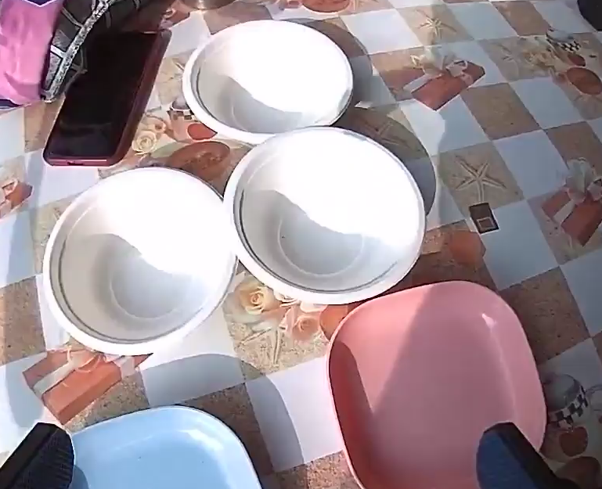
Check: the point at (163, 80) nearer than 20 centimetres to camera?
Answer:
no
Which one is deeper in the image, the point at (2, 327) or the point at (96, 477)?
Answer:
point at (2, 327)
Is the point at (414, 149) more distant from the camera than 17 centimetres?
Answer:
yes
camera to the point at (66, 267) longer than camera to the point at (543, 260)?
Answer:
no
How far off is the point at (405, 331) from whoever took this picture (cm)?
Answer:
30.9
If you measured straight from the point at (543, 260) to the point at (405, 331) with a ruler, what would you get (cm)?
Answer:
13.1
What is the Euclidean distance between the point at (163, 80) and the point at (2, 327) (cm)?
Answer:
24.7
